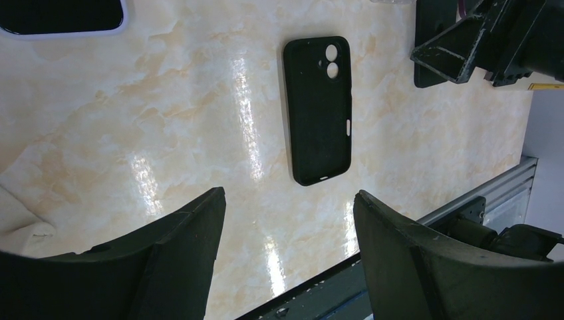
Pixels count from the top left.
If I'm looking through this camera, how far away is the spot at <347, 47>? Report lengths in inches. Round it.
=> 12
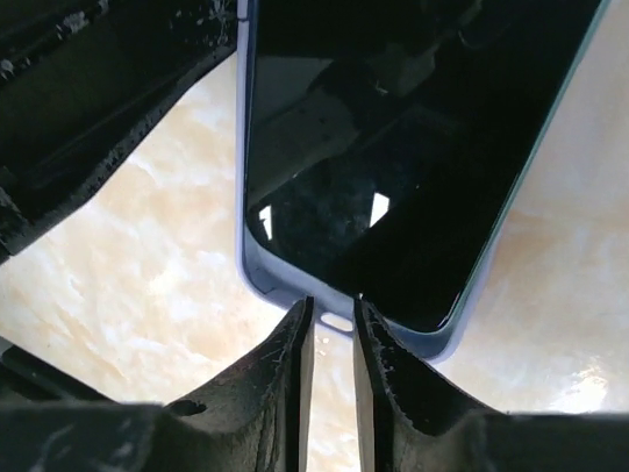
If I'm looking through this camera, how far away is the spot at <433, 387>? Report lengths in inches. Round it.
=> 3
